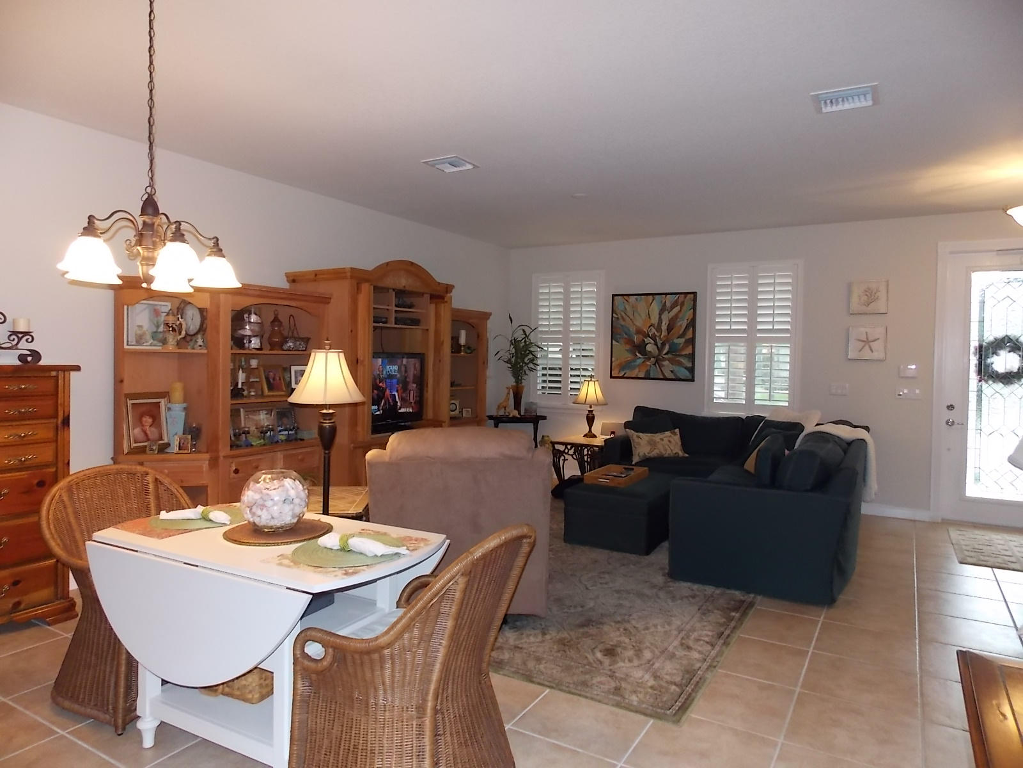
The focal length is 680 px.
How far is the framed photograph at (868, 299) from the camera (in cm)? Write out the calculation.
Edges: (849, 297), (888, 297)
True size ≈ 36.3 cm
Size in pixels = 888 - 849 = 39 px
Distance = focal length · true size / size in pixels = 680 · 36.3 / 39 = 632.9 cm
